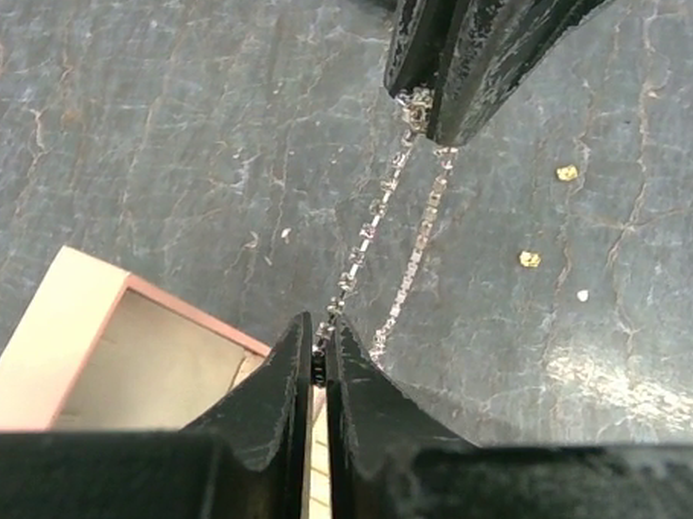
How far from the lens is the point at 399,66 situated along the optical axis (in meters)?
0.113

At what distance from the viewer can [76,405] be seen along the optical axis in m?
0.173

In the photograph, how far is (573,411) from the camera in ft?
1.215

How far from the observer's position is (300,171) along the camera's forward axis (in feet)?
1.439

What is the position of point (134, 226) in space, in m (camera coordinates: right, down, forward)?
(-0.158, -0.025, 0.441)

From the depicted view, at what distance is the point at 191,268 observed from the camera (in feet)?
1.398

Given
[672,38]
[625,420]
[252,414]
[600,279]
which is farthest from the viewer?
[672,38]

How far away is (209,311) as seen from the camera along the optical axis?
0.415 meters

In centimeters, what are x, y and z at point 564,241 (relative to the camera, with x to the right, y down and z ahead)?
(14.5, -1.2, 40.2)

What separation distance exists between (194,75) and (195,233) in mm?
136

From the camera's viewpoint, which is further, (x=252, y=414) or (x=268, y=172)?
(x=268, y=172)

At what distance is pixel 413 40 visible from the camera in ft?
0.346

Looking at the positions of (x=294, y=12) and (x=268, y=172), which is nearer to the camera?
(x=268, y=172)

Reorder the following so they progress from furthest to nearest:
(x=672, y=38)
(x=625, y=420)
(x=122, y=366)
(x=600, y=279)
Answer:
(x=672, y=38), (x=600, y=279), (x=625, y=420), (x=122, y=366)

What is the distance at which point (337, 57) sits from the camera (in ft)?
1.522

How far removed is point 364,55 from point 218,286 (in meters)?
0.210

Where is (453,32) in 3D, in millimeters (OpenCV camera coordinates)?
(17, -37, 98)

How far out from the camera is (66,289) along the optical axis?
0.167m

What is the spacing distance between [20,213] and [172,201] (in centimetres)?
12.5

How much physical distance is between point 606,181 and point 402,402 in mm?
369

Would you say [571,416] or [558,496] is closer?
[558,496]

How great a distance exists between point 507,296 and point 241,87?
0.257 m
